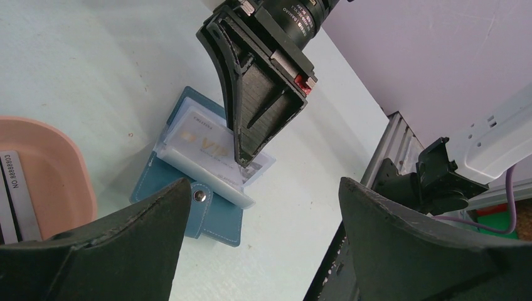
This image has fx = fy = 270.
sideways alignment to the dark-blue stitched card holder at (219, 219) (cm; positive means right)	-4
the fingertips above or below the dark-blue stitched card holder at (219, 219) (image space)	above
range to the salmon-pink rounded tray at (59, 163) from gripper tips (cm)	16
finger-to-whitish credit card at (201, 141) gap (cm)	12
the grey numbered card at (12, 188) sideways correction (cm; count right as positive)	-17
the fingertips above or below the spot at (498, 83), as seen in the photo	below
